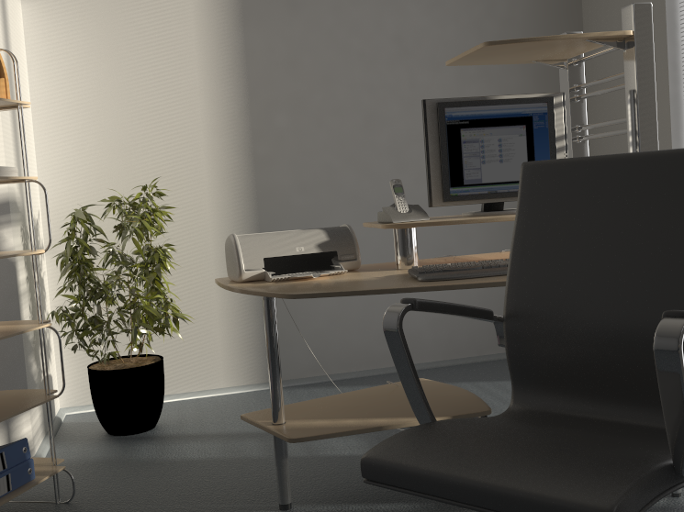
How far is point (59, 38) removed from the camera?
159 inches

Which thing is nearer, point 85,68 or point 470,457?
point 470,457

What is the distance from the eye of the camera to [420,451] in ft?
4.67

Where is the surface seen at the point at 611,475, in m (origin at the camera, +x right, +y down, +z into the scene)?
(0.41, 0.33, 1.22)

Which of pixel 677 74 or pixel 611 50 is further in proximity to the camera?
pixel 677 74

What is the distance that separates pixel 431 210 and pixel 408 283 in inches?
86.2

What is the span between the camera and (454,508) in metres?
2.54

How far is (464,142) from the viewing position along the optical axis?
2818 mm

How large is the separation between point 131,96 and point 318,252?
178 centimetres

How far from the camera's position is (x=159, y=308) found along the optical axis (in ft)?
12.6

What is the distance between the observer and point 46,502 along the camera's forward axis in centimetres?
290

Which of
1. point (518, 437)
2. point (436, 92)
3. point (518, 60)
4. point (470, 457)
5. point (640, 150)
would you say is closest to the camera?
point (470, 457)

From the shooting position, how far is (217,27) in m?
4.20

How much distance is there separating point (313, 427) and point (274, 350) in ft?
0.88

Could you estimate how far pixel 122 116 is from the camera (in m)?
4.13

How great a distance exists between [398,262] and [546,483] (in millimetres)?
1553

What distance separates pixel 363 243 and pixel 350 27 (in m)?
1.16

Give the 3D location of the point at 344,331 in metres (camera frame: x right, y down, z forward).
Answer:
(0.02, 0.41, 4.43)

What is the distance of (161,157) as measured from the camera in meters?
4.18

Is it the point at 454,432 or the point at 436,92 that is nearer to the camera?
the point at 454,432

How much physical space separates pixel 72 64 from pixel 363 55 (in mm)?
1477

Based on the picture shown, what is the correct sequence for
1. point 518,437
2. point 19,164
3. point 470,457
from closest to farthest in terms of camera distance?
1. point 470,457
2. point 518,437
3. point 19,164

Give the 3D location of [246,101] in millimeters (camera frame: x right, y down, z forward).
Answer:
(-495, -804, 4248)
